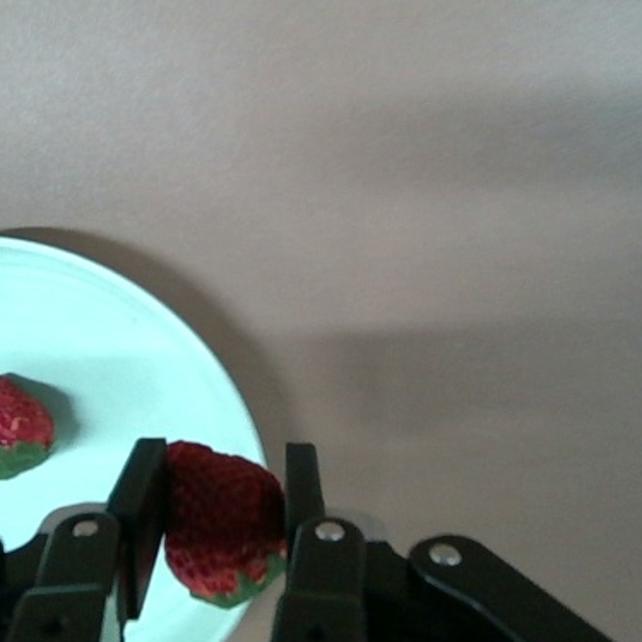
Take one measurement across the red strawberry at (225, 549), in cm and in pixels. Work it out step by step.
Physical size: about 3.3 cm
Opposite edges: (225, 454), (225, 606)
Size in the image = 606 - 454 = 152 px
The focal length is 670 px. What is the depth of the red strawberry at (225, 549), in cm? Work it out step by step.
Depth = focal length * physical size / size in the image = 670 * 3.3 / 152 = 14.5 cm
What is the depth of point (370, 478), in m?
0.261
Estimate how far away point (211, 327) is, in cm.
25.3
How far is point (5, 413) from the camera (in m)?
0.248
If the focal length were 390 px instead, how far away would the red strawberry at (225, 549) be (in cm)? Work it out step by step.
Depth = focal length * physical size / size in the image = 390 * 3.3 / 152 = 8.5 cm
